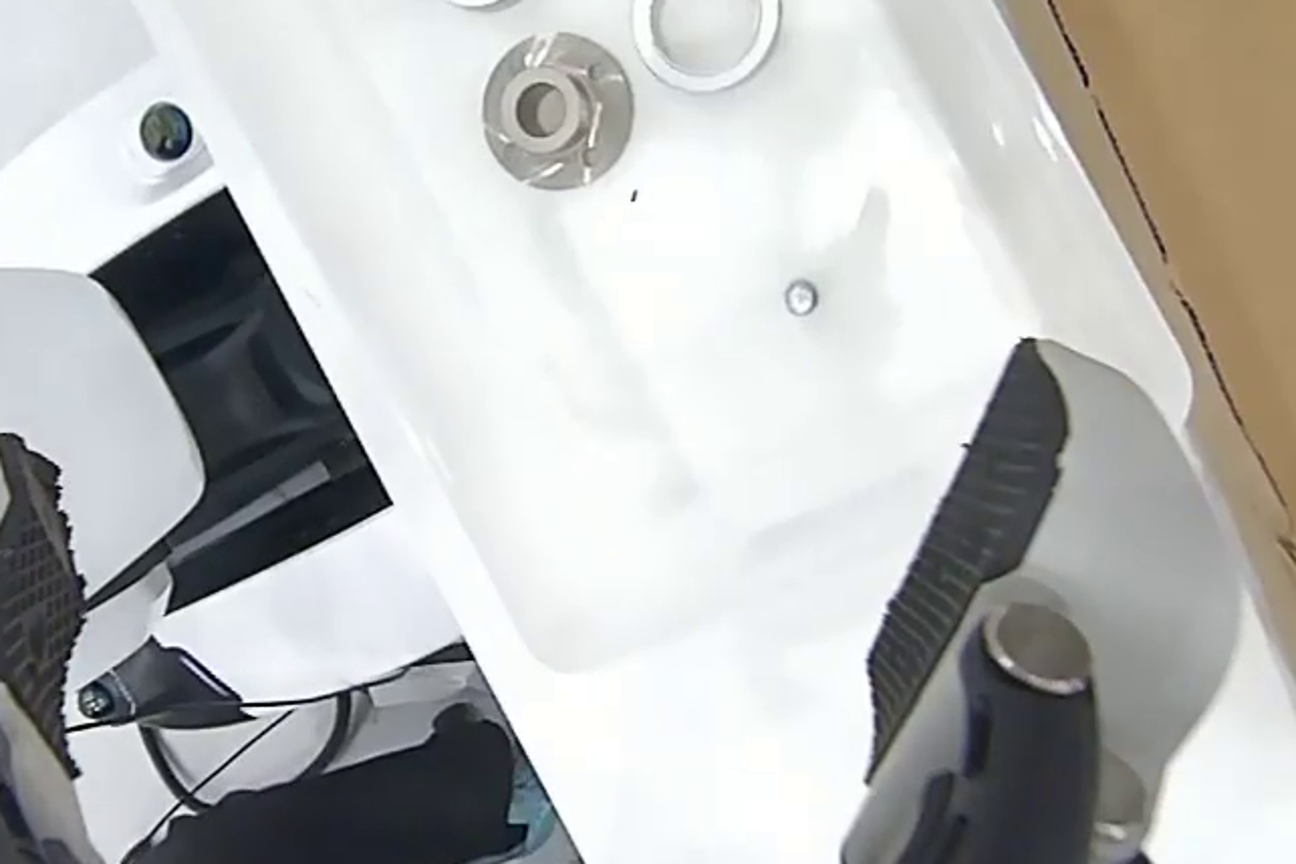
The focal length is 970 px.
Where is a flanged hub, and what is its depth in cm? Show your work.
Location: (557, 103)
Opposite edges: (557, 33), (557, 190)
Size in the image = 190 - 33 = 157 px
Actual size: about 5.6 cm
Distance = focal length * actual size / size in the image = 970 * 5.6 / 157 = 34.6 cm
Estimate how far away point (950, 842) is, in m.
0.069
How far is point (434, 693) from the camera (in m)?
1.206
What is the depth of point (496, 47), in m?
0.362
